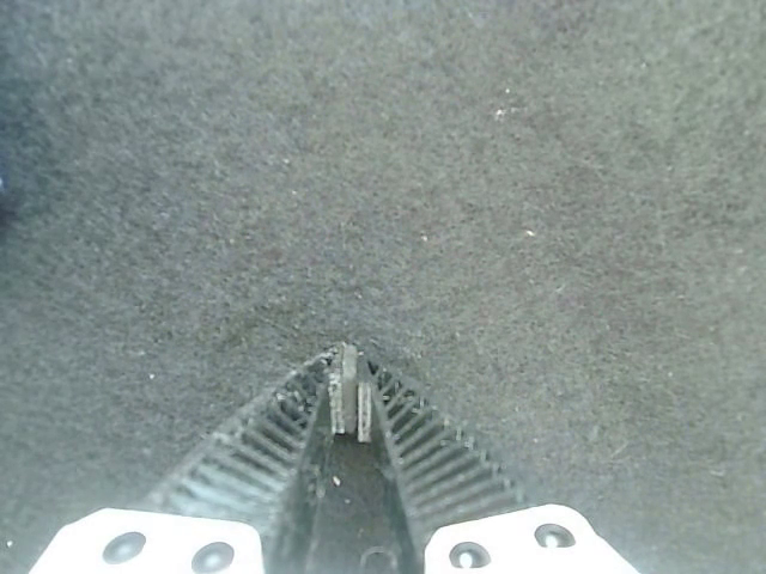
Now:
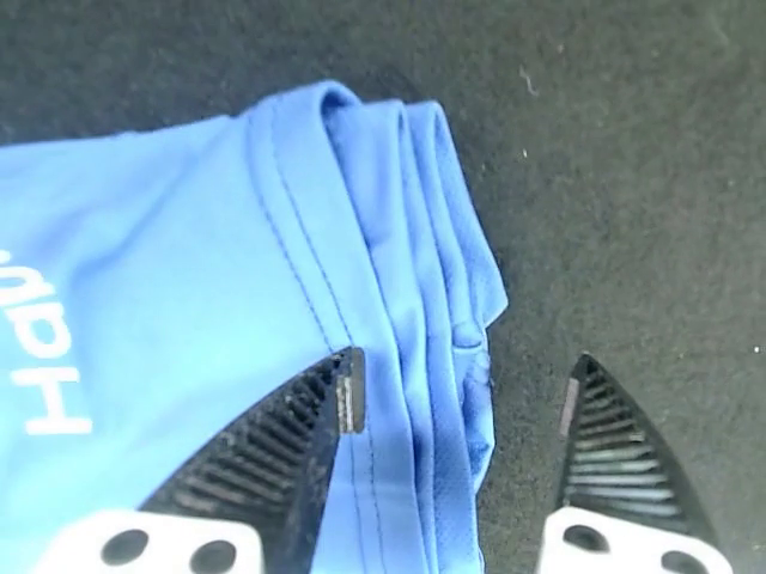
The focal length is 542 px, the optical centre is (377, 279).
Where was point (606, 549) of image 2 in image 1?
on the gripper
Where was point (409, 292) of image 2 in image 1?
out of view
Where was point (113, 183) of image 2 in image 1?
out of view
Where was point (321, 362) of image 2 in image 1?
moved
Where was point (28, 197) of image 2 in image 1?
out of view
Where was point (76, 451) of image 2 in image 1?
out of view
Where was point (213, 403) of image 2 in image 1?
out of view
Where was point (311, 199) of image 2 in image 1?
out of view
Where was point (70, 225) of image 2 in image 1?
out of view
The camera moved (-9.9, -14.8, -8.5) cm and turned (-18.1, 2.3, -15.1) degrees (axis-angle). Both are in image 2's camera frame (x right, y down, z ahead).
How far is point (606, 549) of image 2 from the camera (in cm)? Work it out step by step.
Match in image 1: it moves with the camera, so can't triangulate
Estimated depth ≈ 7.4 cm
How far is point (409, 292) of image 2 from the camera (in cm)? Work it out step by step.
Match in image 1: out of view, so can't triangulate
Estimated depth ≈ 12.0 cm
